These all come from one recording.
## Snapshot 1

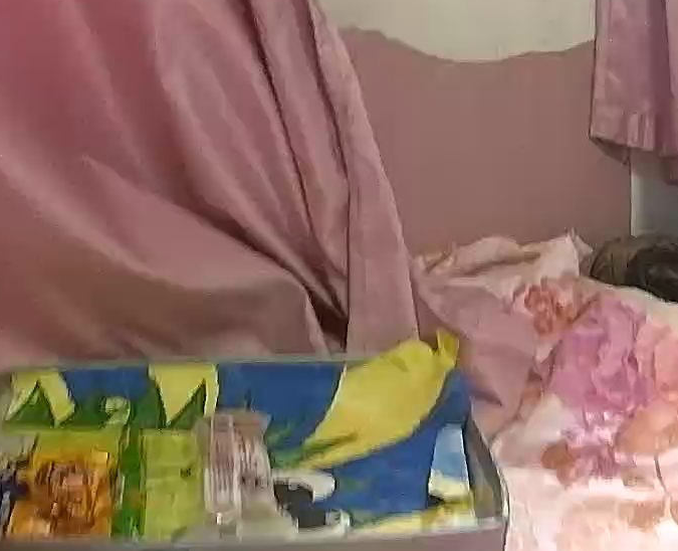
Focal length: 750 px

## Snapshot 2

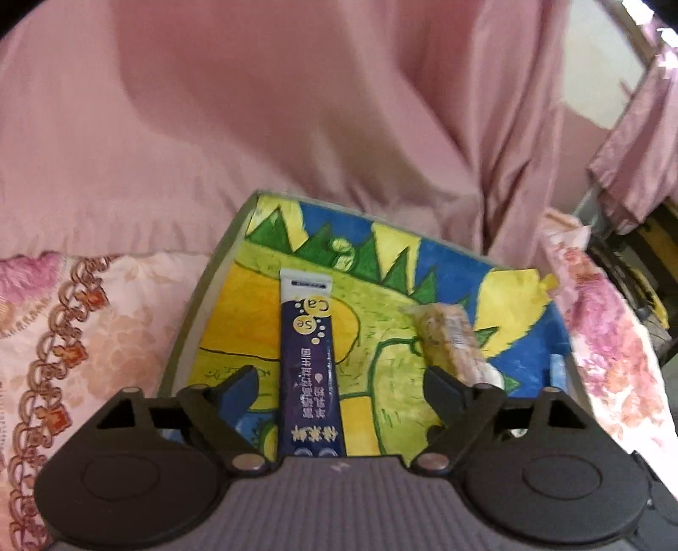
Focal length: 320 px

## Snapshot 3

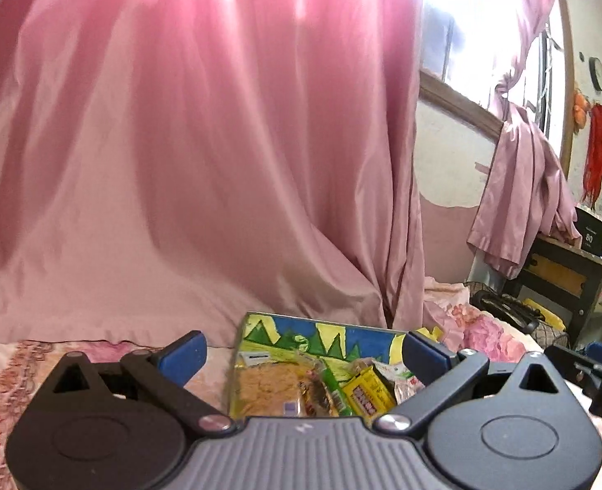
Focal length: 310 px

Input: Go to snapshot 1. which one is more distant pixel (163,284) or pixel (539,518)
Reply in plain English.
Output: Pixel (163,284), I'd say.
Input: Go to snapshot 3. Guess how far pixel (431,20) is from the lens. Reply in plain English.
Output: It's 61.1 cm away.
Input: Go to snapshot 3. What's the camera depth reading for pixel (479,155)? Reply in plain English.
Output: Somewhere near 72.6 cm.
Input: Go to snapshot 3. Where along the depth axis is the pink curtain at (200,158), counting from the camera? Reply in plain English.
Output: Its depth is about 39.1 cm.
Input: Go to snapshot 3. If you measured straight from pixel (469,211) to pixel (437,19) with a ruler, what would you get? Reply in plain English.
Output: Approximately 56.6 cm.
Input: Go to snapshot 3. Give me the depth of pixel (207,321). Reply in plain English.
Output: That's 47.1 cm.
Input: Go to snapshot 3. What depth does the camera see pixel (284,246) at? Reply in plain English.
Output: I'd estimate 43.6 cm.
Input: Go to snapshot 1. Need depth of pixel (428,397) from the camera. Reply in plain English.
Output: About 52.3 cm.
